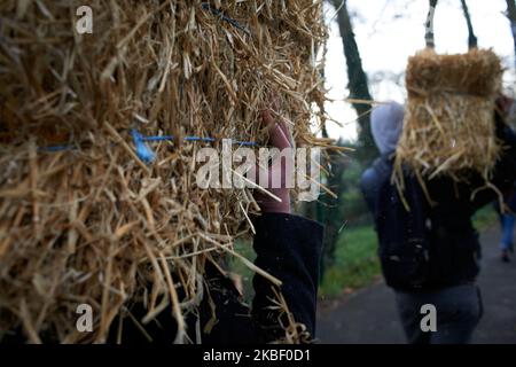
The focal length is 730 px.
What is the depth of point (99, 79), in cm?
143.5
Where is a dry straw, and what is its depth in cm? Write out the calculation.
Position in the image: (451, 114)
Edge pixels: (439, 176), (461, 54)
Apparent size = √((461 - 439)² + (176 - 54)²) = 124 px
True size ≈ 45.4 cm
Distance = focal length · true size / apparent size = 730 · 45.4 / 124 = 267.3 cm
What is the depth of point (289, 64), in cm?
193.9
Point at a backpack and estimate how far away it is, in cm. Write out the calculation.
Position in the image: (401, 229)
Edge pixels: (392, 159), (409, 289)
Apparent size = √((409 - 392)² + (289 - 159)²) = 131 px
True size ≈ 48.3 cm
Distance = focal length · true size / apparent size = 730 · 48.3 / 131 = 269.2 cm
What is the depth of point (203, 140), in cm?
162.7
